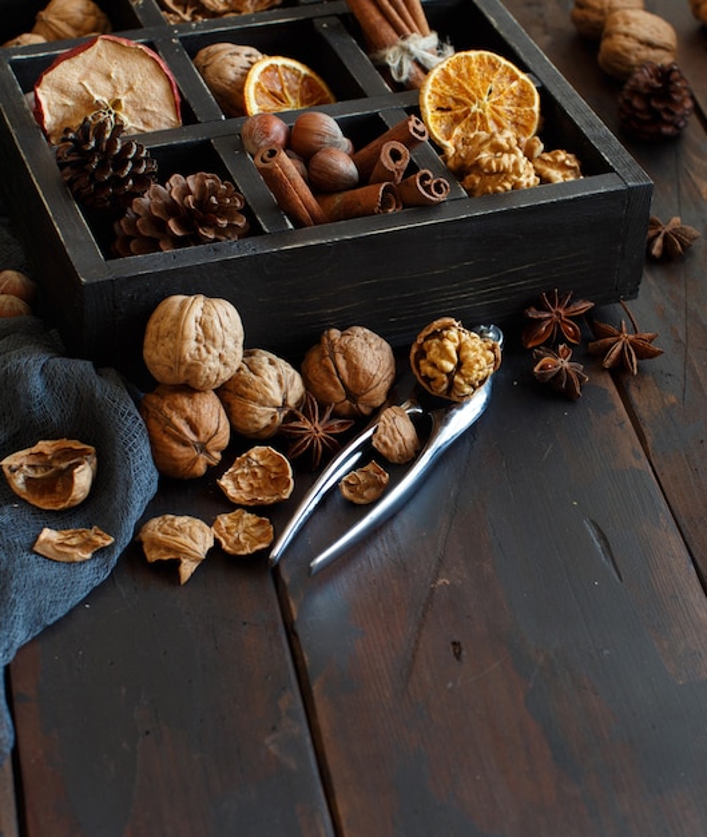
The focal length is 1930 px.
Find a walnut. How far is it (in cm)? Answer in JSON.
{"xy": [194, 341], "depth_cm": 75.0}
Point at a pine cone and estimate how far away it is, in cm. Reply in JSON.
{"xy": [182, 215], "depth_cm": 78.0}
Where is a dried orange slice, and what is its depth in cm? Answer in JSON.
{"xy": [477, 98], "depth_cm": 85.0}
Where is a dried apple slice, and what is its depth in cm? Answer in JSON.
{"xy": [107, 87], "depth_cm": 84.9}
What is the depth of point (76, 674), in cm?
70.6
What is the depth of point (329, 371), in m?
0.786
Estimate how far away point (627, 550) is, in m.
0.753
